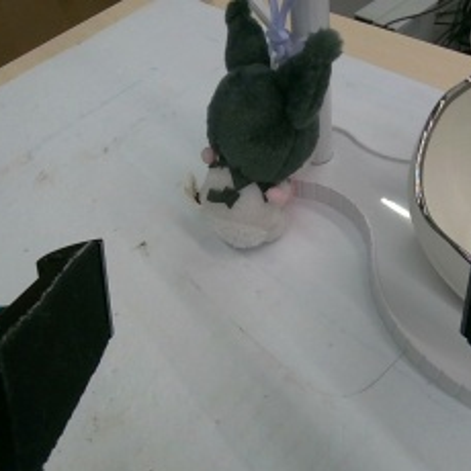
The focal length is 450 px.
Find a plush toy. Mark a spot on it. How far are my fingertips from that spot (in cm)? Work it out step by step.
Where the fingertips would meet: pixel (274, 271), depth ≈ 11.2 cm
Plush toy: pixel (267, 97), depth ≈ 21.3 cm
Forward = object depth - fingertip depth = 21.3 - 11.2 = 10.1 cm
Right of the fingertips ≈ 0.5 cm
Down from the fingertips ≈ -7.7 cm
Total distance = √(forward² + right² + down²) = √(10.1² + 0.5² + (-7.7)²) = 12.7 cm
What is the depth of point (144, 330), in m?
0.255
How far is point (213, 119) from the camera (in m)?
0.232
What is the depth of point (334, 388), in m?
0.217
